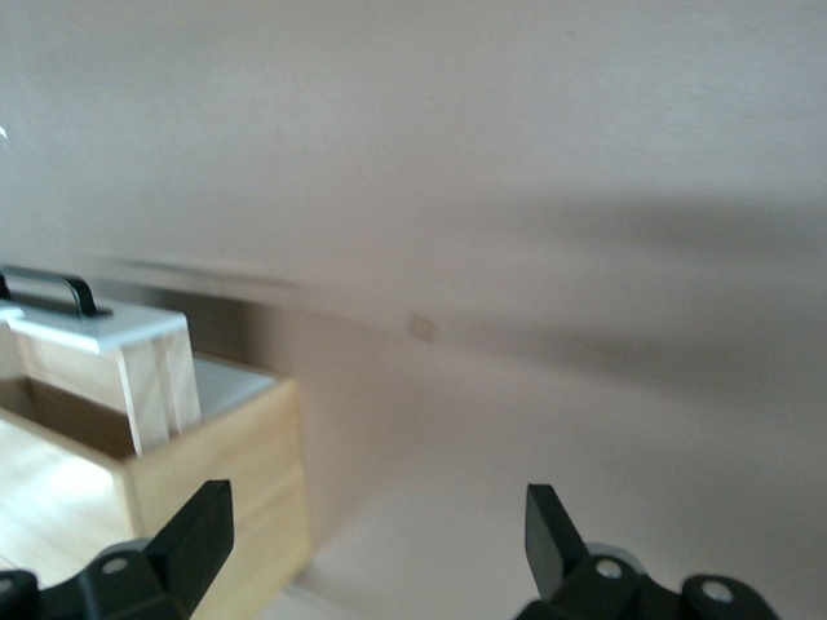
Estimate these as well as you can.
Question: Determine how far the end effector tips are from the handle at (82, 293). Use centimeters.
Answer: Around 38.0 cm.

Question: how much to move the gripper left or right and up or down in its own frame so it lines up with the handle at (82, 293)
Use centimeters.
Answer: Left 26.9 cm / up 4.5 cm.

